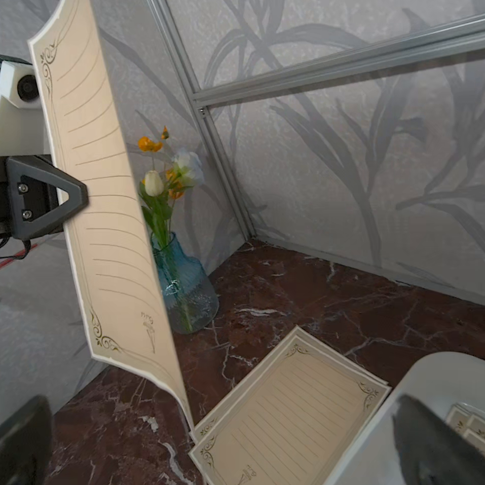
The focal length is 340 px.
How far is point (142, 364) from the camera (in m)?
0.259
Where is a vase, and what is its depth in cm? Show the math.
Position in the image: (186, 284)
Edges: (176, 237), (198, 330)
Size in pixels = √((198 − 176)² + (330 − 237)²) = 96 px
Actual size ≈ 19.5 cm
Distance = focal length × actual size ÷ size in pixels = 340 × 19.5 ÷ 96 = 69.1 cm
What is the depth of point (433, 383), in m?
0.435
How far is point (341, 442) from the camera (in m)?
0.457
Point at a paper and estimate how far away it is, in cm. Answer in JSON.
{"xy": [277, 434], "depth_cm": 50.1}
